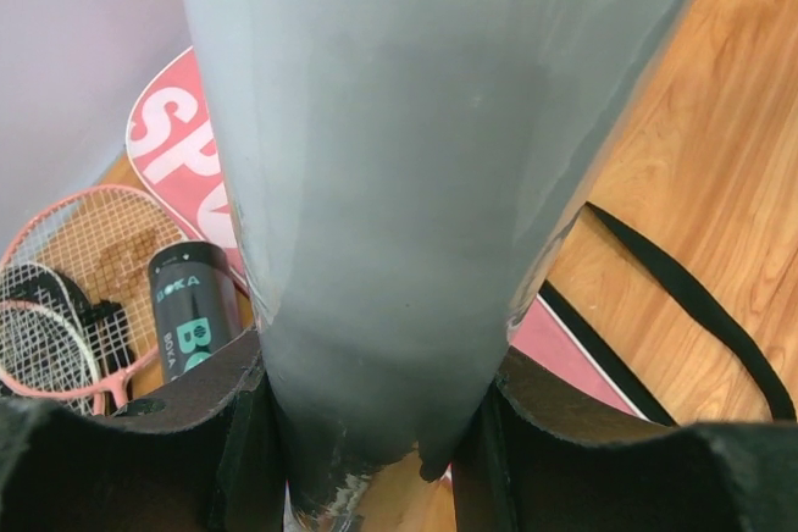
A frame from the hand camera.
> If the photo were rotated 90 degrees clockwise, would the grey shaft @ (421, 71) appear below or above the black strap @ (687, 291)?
Above.
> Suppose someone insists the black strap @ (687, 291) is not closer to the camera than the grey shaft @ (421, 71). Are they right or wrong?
Right.
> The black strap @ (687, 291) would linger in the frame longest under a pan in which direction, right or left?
Right.
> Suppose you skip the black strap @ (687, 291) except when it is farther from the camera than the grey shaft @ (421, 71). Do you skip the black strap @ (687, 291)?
No.
